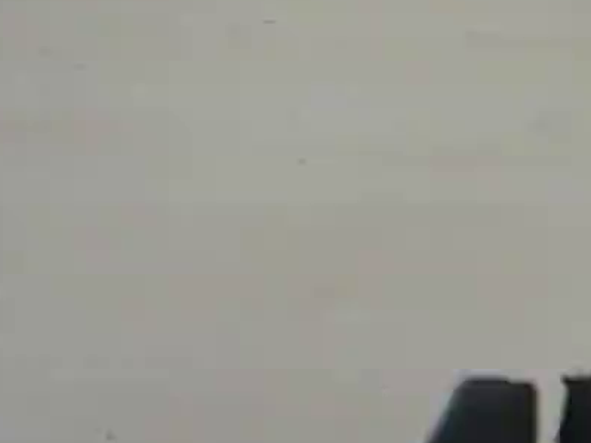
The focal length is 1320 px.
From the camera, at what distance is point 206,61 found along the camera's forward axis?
0.52 m

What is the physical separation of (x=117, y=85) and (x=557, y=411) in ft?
1.35

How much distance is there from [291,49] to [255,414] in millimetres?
199

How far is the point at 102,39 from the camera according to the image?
530 millimetres

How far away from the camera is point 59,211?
440 mm

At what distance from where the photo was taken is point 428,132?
479 mm

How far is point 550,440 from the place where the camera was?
10.7 cm

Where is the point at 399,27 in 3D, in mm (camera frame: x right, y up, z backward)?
(42, 80, -543)

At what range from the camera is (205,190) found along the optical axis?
0.45m

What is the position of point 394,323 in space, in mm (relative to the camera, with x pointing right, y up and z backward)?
(29, -30, -395)

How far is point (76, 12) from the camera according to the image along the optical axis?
0.55 m

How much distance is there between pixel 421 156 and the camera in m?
0.47

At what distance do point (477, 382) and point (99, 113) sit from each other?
19.0cm

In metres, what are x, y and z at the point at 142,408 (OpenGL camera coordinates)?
(-0.040, -0.050, -0.369)

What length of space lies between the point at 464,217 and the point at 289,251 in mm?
60

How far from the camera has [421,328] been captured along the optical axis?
0.39 meters

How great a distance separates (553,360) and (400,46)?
0.617 ft

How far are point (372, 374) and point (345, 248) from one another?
0.190 ft
